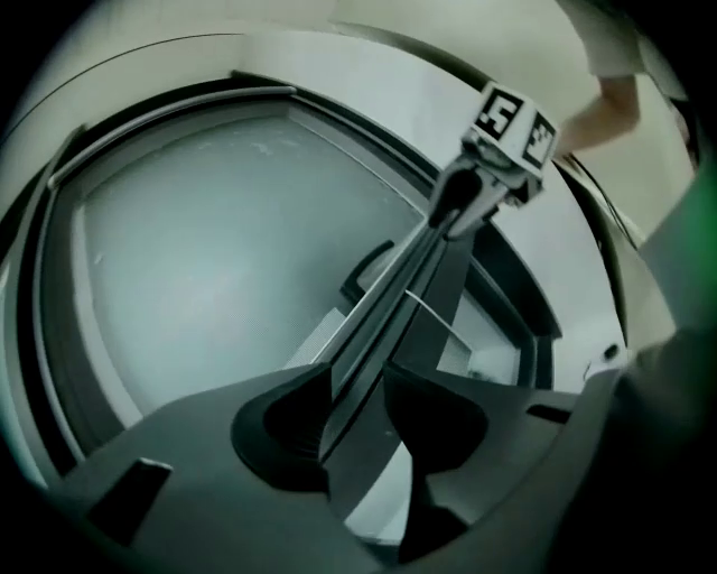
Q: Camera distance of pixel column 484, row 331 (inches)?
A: About 23.7 inches from the camera.
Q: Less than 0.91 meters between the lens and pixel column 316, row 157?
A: Yep
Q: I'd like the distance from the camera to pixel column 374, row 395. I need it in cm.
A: Roughly 15.3 centimeters from the viewpoint.
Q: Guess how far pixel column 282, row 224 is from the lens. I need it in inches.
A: Depth: 10.9 inches.
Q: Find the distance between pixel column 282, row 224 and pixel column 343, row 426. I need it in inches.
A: Roughly 12.0 inches.
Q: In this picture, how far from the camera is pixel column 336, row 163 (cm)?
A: It's 42.2 centimeters away.
